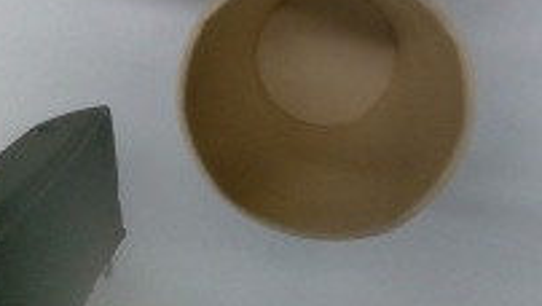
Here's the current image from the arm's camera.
(1) Point to the brown paper cup. Answer not visible if you can't see it.
Solution: (326,97)
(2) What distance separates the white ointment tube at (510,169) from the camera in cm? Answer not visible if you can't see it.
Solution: not visible
(3) depth from camera for pixel (336,114)
Answer in cm.
Solution: 22.5 centimetres
(4) How much is the distance from pixel (350,63) to pixel (52,154) in cm?
Solution: 15.5 centimetres
